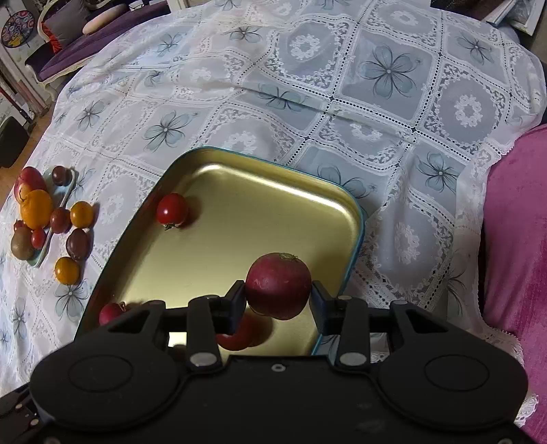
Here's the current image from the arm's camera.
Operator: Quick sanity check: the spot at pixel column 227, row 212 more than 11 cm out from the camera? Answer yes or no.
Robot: yes
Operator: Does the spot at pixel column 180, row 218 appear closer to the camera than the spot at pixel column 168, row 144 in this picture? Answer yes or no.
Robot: yes
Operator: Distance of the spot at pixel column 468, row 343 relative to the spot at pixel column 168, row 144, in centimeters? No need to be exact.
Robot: about 35 cm
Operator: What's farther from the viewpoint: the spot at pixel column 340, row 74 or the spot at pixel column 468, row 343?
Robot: the spot at pixel column 340, row 74
